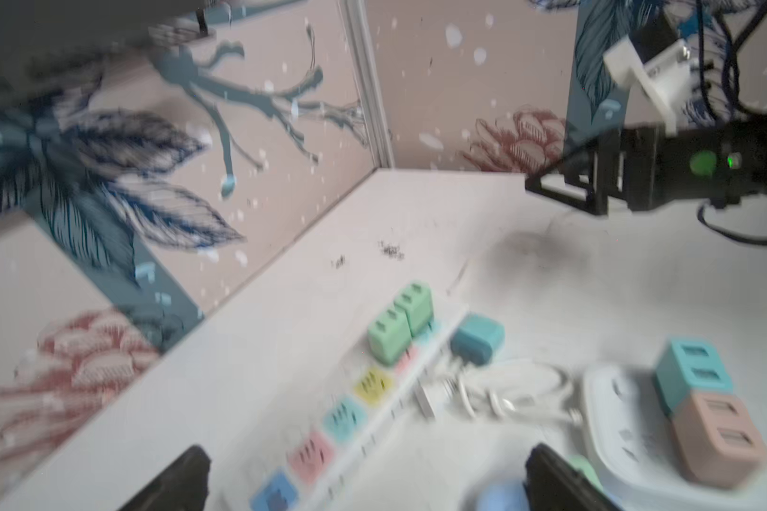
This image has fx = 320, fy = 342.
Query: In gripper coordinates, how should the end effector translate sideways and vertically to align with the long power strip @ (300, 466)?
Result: 0.056 m to the left / 0.180 m down
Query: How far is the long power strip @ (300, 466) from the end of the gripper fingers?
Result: ~0.225 m
